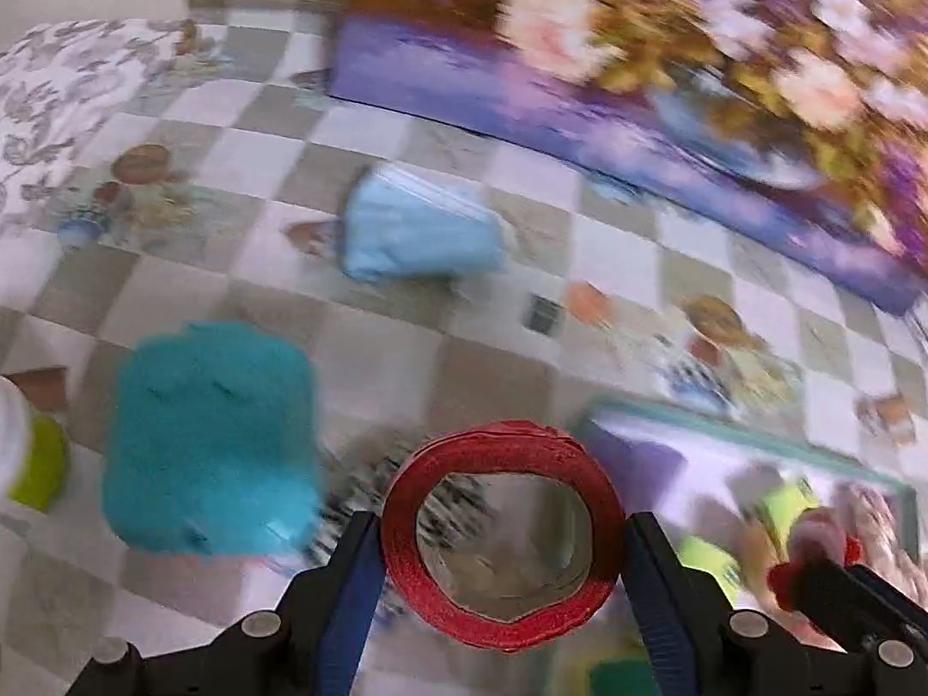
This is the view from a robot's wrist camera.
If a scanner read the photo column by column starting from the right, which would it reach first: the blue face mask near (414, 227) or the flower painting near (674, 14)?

The flower painting

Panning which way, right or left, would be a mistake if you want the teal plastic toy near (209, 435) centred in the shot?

Right

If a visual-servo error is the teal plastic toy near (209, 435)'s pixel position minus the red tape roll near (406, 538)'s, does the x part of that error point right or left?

Left

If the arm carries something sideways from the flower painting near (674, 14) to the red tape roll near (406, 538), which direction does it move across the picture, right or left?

Left

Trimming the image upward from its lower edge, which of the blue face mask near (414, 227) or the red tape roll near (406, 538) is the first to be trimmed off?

The red tape roll

